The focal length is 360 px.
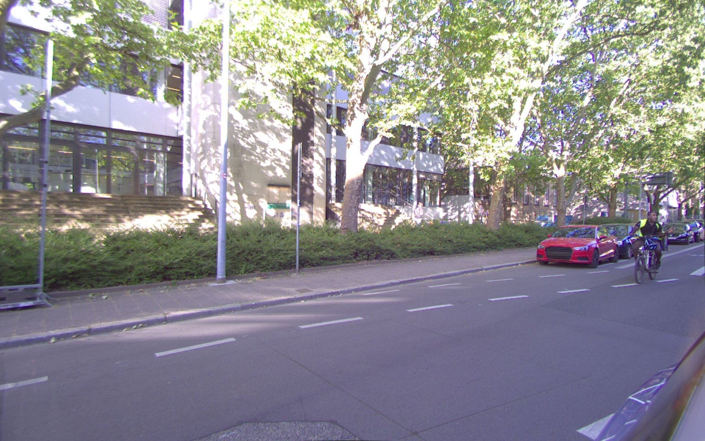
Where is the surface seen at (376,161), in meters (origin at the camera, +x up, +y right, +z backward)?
(4.20, 2.27, -29.08)

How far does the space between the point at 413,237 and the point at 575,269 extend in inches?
204

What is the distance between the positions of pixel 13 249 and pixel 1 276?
3.04ft

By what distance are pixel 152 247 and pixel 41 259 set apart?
1.86m

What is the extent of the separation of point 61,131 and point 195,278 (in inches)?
645

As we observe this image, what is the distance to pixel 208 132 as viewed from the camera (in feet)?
54.3

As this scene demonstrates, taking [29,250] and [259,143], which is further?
[259,143]

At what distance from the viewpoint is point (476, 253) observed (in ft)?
48.3

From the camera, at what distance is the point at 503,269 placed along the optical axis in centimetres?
1131

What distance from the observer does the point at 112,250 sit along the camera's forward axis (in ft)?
24.8

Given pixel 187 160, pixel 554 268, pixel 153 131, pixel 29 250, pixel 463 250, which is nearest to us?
pixel 29 250

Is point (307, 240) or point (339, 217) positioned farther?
point (339, 217)

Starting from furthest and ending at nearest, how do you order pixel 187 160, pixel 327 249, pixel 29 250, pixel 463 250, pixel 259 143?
pixel 259 143, pixel 187 160, pixel 463 250, pixel 327 249, pixel 29 250

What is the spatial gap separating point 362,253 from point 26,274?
7.59 metres

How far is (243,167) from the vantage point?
1686 centimetres

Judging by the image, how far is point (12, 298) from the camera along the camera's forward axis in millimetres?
5510

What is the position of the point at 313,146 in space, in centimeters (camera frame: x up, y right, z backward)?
(357, -185, -1936)

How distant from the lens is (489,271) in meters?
10.9

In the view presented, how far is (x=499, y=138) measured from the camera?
1559cm

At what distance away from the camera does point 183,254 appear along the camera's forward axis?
8005 mm

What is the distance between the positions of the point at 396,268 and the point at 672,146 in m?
37.1

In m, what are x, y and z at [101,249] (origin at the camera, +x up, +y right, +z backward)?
(-0.63, -4.87, -7.20)
